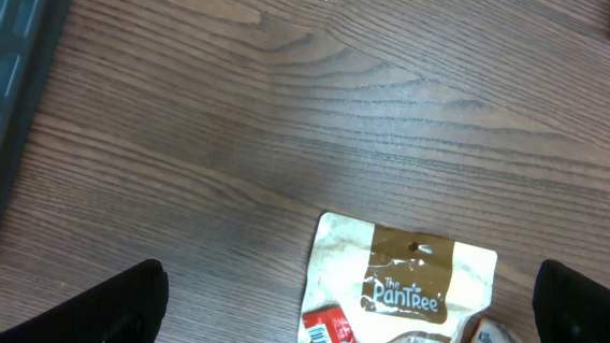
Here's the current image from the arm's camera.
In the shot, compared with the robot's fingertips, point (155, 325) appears lower.
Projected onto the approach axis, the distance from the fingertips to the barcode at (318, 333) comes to 0.108 m.
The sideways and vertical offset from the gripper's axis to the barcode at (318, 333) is 0.020 m left and 0.165 m down.
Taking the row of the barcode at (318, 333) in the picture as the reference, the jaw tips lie above it.
